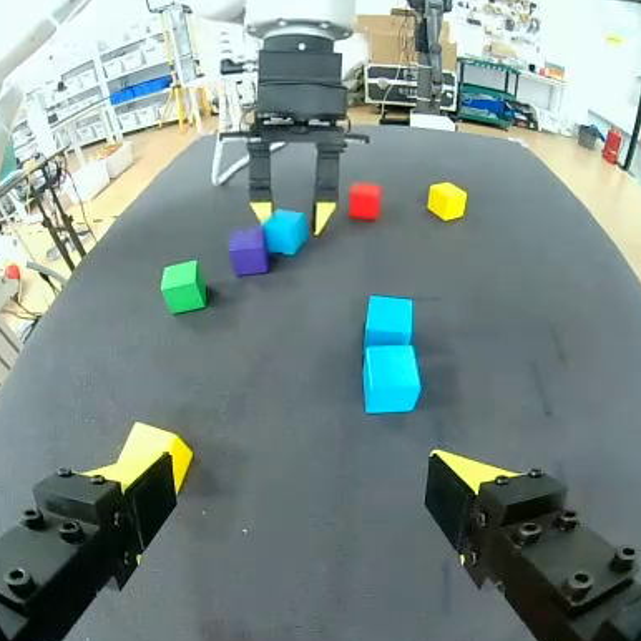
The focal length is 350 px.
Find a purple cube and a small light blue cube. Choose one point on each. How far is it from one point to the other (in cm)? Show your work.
Purple cube: at (248, 253), depth ≈ 29.1 cm
Small light blue cube: at (286, 229), depth ≈ 30.5 cm
Difference across the image ≈ 4.0 cm
Depth difference = 30.5 - 29.1 = 1.4 cm
Straight-line distance = sqrt(difference across the image^2 + depth difference^2) = sqrt(4.0^2 + 1.4^2) = 4.2 cm
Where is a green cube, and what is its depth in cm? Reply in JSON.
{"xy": [181, 279], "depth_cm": 26.5}
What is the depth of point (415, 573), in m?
0.146
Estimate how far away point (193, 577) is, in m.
0.149
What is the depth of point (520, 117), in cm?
313.8
